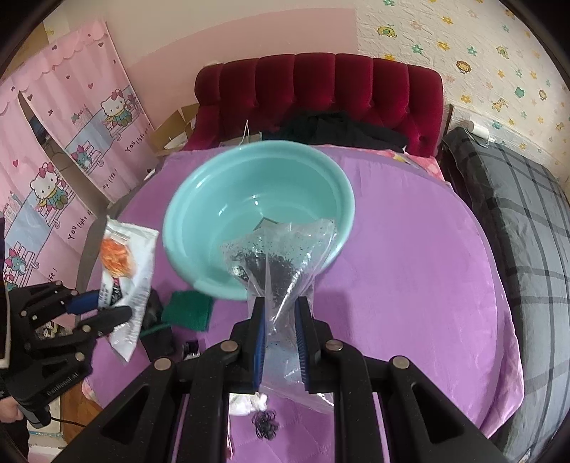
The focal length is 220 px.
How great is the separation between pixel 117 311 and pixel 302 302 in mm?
153

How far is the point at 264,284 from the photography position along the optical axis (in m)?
0.131

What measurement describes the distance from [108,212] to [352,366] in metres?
0.619

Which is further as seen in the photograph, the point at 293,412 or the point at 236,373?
the point at 293,412

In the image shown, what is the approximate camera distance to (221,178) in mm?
367

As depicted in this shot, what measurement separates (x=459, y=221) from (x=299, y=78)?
34.92 inches

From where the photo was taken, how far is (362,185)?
0.391 m

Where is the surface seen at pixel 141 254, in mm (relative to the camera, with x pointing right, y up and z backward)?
(-104, -5, -140)

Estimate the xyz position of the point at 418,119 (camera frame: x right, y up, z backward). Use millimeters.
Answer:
(633, 589, -735)

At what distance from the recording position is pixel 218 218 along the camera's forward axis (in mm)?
385

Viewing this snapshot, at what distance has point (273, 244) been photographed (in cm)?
14.4

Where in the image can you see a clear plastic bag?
(281, 256)

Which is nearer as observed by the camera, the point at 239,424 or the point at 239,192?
the point at 239,424

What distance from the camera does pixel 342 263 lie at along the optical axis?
321mm

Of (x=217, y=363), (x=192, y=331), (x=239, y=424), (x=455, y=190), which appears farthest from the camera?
(x=455, y=190)

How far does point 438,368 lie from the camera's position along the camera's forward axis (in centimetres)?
20.8

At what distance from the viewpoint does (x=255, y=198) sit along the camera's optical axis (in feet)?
1.300

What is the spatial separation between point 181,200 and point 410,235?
378mm
